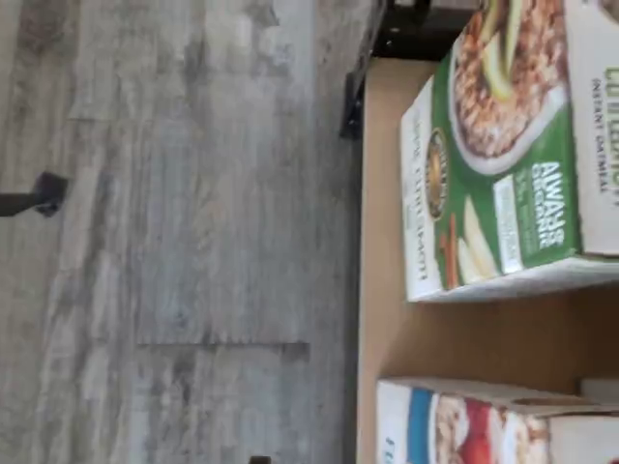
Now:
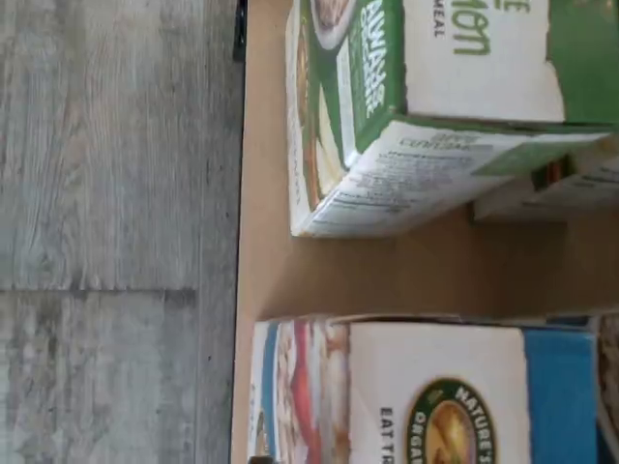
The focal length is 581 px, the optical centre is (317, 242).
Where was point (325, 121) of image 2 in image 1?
[474, 229]
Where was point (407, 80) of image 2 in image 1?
[583, 228]
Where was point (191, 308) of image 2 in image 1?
[304, 360]
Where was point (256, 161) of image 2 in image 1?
[375, 236]
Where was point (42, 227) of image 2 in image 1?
[177, 287]
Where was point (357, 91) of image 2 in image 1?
[525, 222]
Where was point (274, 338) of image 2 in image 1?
[426, 405]
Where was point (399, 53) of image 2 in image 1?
[575, 207]
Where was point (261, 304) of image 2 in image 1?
[380, 363]
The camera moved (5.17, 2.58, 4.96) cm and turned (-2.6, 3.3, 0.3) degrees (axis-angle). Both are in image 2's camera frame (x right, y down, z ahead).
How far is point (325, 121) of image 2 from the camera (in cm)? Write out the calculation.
Match in image 1: (474, 229)
Lens distortion: small
Without the rotation = (474, 229) rotated by (2.6, -3.3, -0.3) degrees = (439, 202)
Parallax in x = 439 - 325 = 114 px
Pixels from centre = 439 - 317 = 122 px
Depth = (focal length · move right - pixels from centre · move ahead) / parallax = (581 · 5.17 - 122 · 4.96) / 114 = (3003.77 - 605.12) / 114 = 2398.65 / 114 = 21.0 cm
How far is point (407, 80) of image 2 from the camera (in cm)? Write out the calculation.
Match in image 1: (583, 228)
Lens distortion: small
Without the rotation = (583, 228) rotated by (2.6, -3.3, -0.3) degrees = (544, 201)
Parallax in x = 544 - 407 = 137 px
Pixels from centre = 544 - 317 = 227 px
Depth = (focal length · move right - pixels from centre · move ahead) / parallax = (581 · 5.17 - 227 · 4.96) / 137 = (3003.77 - 1125.92) / 137 = 1877.85 / 137 = 13.7 cm
